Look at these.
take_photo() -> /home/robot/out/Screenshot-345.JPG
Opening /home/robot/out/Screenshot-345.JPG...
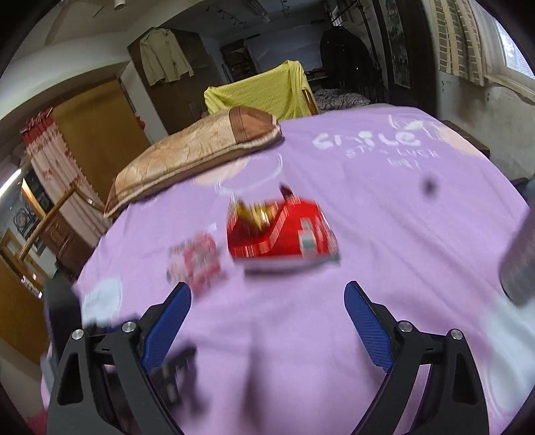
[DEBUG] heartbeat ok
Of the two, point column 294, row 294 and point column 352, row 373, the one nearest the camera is point column 352, row 373.
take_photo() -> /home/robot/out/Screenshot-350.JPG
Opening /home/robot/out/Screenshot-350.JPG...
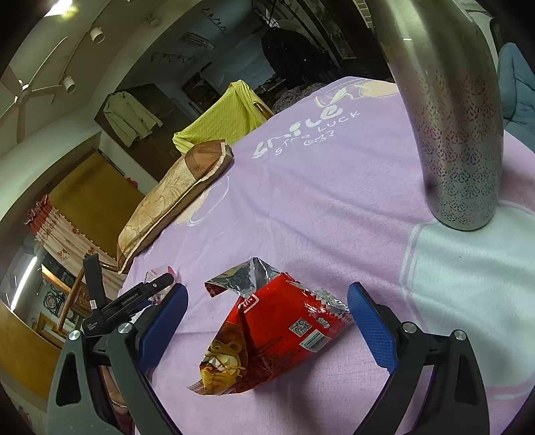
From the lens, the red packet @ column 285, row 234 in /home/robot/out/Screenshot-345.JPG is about 19.5 centimetres away.
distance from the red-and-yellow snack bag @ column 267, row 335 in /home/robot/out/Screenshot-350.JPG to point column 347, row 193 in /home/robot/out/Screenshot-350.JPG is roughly 16.0 centimetres
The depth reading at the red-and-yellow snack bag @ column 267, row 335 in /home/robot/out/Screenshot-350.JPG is 10.2 centimetres.
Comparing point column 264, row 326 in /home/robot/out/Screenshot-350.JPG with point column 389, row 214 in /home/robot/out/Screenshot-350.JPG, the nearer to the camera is point column 264, row 326 in /home/robot/out/Screenshot-350.JPG.
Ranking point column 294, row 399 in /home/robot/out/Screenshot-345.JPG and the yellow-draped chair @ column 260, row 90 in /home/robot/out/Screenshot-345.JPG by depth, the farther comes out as the yellow-draped chair @ column 260, row 90 in /home/robot/out/Screenshot-345.JPG.
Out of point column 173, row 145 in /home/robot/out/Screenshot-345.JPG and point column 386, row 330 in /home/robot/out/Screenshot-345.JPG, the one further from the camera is point column 173, row 145 in /home/robot/out/Screenshot-345.JPG.
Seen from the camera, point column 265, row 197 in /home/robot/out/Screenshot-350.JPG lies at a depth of 30.7 centimetres.
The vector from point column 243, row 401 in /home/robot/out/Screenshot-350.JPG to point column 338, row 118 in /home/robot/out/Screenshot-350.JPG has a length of 43.4 centimetres.
